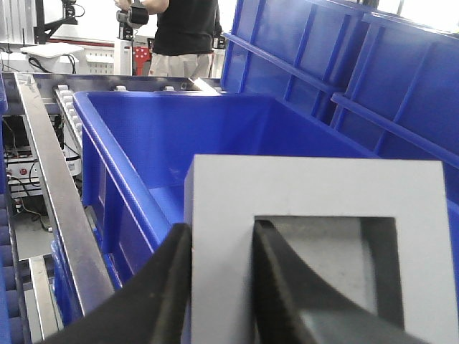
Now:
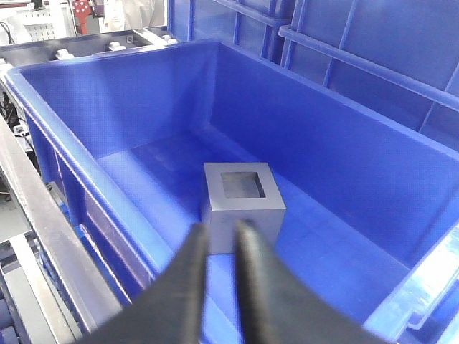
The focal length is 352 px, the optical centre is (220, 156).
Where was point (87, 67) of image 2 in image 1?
[148, 101]
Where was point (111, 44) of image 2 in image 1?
[166, 87]
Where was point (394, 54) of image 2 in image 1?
[452, 134]
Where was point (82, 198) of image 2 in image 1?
[119, 227]
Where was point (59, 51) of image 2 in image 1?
[117, 87]
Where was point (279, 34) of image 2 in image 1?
[332, 99]
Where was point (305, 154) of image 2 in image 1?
hidden
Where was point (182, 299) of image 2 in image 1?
on the gripper
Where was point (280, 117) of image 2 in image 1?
hidden
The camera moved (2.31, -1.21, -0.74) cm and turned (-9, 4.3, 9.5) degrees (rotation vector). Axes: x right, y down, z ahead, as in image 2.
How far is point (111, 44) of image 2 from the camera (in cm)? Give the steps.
Match in image 1: (166, 87)
Lens distortion: small
Corrected for the turn = (166, 87) rotated by (9, -4.3, -9.5) degrees = (120, 39)
Shift in x = 120 - 111 = 9 px, too small to triangulate
Depth ≈ 100.8 cm
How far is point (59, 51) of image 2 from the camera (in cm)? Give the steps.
Match in image 1: (117, 87)
Lens distortion: small
Corrected for the turn = (117, 87) rotated by (9, -4.3, -9.5) degrees = (67, 47)
Shift in x = 67 - 59 = 8 px, too small to triangulate
Depth ≈ 92.6 cm
